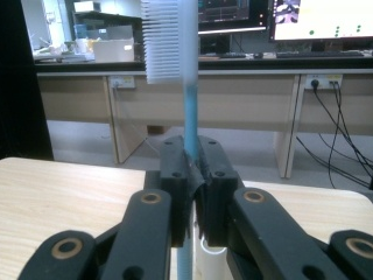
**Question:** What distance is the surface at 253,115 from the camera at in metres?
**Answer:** 1.58 m

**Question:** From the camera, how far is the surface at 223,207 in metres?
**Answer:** 0.08 m

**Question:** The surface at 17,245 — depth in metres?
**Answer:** 0.34 m

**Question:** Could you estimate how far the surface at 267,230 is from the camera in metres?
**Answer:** 0.06 m

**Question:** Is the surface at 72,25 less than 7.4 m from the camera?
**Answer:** Yes

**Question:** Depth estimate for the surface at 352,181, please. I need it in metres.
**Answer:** 1.66 m

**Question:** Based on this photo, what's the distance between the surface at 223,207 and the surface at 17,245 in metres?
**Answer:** 0.39 m

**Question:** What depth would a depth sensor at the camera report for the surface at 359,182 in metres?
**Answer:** 1.65 m

